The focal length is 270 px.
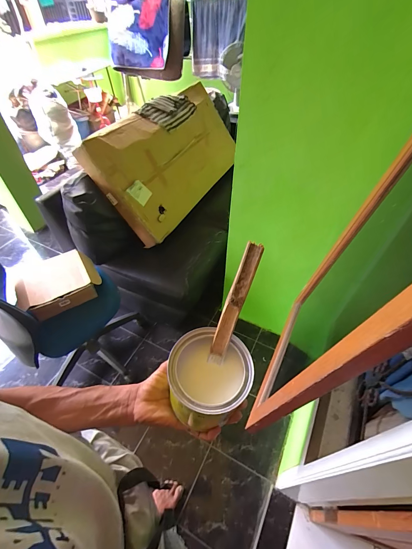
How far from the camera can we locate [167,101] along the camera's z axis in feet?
5.767

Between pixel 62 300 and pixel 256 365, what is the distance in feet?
3.473

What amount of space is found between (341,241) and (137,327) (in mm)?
1245

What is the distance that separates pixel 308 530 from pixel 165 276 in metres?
1.232

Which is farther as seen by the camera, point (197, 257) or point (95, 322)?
point (197, 257)

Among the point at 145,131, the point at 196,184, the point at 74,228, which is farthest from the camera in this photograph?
the point at 196,184

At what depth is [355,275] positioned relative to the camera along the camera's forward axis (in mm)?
1072

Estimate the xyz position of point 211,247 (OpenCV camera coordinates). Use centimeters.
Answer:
(3.3, -16.2, 159.0)

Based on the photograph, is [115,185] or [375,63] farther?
[115,185]

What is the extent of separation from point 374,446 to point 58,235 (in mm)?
1611

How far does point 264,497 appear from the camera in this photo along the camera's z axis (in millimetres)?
1109

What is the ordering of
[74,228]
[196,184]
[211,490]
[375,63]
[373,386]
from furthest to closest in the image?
[196,184] → [74,228] → [211,490] → [373,386] → [375,63]

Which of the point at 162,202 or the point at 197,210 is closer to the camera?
the point at 162,202

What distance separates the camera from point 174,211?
1600mm

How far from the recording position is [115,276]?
4.971ft

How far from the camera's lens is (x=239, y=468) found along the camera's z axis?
118.6 centimetres

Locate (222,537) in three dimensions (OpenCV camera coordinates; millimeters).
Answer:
(66, 1025, 1041)

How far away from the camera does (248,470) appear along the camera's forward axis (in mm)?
1180

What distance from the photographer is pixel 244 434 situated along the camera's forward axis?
1239 millimetres

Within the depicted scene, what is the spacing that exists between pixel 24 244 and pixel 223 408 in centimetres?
253.3

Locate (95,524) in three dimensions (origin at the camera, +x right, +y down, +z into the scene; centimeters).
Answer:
(-12.1, 27.5, 29.5)

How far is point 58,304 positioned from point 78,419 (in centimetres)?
89.9

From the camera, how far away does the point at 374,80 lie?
0.713 m
